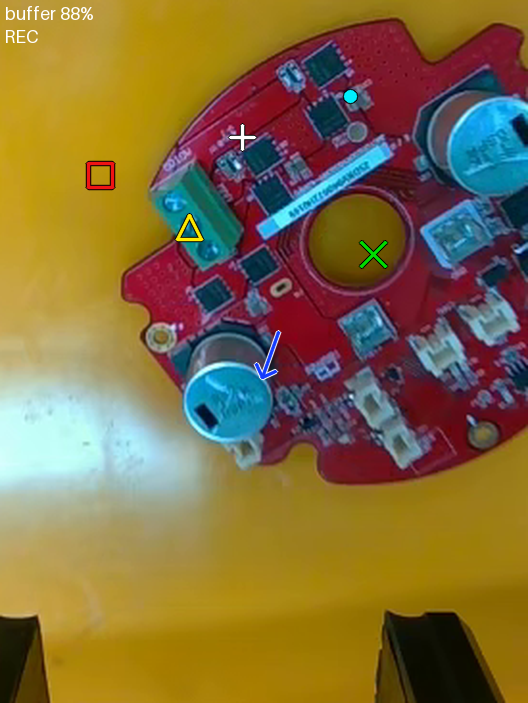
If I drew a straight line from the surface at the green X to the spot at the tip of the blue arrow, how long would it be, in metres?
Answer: About 0.035 m.
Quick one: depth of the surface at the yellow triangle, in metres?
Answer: About 0.135 m.
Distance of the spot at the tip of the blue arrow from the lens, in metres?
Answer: About 0.136 m.
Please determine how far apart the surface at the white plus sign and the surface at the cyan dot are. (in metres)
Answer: About 0.020 m.
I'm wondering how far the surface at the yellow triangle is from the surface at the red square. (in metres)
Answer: About 0.020 m.
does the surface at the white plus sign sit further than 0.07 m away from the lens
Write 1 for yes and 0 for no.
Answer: 1
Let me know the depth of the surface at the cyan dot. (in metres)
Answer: About 0.131 m.
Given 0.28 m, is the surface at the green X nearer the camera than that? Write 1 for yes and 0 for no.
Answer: 1
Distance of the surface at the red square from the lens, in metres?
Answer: About 0.137 m.
